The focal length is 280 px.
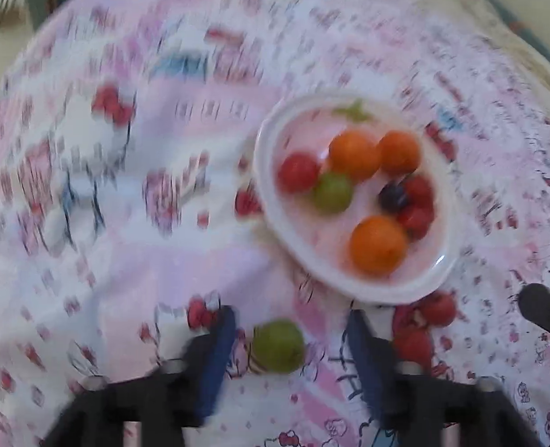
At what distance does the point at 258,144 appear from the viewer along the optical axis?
193 millimetres

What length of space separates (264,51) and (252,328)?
26.6 centimetres

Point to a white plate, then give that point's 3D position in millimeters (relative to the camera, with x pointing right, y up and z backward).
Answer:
[271,209], at (-2, 9, -176)

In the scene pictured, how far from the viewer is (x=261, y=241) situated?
0.181 meters

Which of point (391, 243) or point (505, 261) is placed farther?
point (505, 261)

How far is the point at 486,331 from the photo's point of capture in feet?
0.626

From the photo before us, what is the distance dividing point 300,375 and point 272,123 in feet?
0.602

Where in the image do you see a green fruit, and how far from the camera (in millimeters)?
[278,346], 139 millimeters

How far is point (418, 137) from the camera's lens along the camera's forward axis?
0.816 feet

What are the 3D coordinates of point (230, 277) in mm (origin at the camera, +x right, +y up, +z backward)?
(-27, -32, -161)

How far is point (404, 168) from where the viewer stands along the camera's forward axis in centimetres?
22.6

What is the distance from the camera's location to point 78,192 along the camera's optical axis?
155 mm

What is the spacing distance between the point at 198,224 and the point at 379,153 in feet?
0.498

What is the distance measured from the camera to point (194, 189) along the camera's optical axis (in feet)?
0.621

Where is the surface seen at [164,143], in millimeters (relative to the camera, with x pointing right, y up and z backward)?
(-84, 61, -191)

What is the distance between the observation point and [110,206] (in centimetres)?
16.7

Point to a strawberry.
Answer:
(411, 345)

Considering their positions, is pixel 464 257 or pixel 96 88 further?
pixel 464 257

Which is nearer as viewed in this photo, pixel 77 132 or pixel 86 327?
pixel 86 327

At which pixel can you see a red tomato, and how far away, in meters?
[438, 309], 0.179 meters

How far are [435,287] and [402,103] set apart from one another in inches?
8.20
